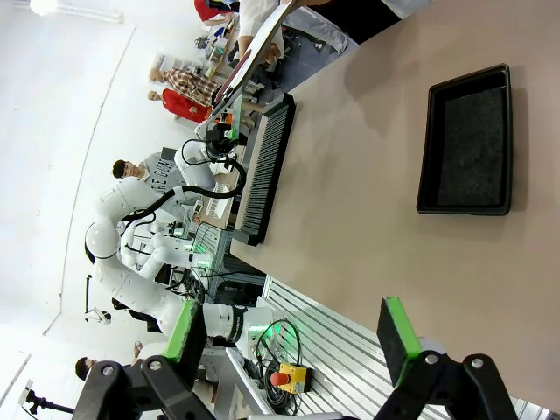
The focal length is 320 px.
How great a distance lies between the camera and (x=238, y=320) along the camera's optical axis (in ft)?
3.301

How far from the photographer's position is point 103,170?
15.323 feet

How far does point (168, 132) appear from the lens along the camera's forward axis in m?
5.111

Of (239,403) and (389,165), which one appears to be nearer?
(389,165)

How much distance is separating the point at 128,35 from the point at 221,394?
18.576 feet

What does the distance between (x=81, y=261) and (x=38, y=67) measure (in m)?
3.499

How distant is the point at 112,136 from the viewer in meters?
4.662

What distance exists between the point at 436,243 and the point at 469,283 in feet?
0.251

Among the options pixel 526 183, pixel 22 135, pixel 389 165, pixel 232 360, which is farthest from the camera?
pixel 22 135

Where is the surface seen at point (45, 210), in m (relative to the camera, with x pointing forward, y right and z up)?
(4.231, -3.978, 0.101)

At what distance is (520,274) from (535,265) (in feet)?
0.068

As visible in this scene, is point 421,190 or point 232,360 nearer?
point 421,190

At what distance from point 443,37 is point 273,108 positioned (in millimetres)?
657

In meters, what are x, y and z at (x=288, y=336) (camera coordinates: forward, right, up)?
(0.951, 0.021, -0.382)

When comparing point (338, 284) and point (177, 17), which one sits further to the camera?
point (177, 17)

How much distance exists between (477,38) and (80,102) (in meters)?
5.628

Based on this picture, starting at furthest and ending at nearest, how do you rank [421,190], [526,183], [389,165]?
[389,165]
[421,190]
[526,183]

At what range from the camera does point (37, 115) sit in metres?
3.933

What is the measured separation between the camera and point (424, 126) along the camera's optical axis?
0.438 metres

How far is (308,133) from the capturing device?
81.3 centimetres

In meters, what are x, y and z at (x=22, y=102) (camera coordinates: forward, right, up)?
(3.733, -4.372, 1.916)

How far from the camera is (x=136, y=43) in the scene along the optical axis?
4528 millimetres

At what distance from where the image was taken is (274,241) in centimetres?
85.3
